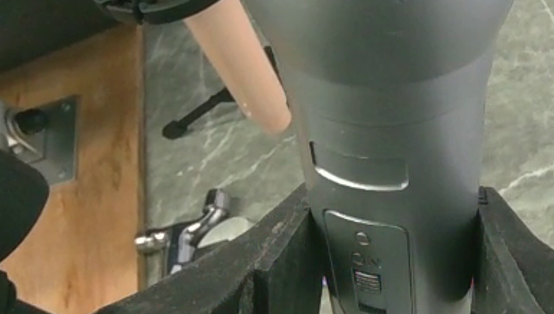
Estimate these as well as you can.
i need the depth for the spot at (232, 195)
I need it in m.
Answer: 0.572 m
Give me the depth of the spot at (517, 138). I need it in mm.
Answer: 503 mm
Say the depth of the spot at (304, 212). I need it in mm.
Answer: 124 mm
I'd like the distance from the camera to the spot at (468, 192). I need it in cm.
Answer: 11.2 cm
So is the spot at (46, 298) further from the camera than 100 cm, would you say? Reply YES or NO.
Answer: NO
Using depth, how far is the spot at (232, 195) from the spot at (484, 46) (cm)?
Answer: 49.1 cm
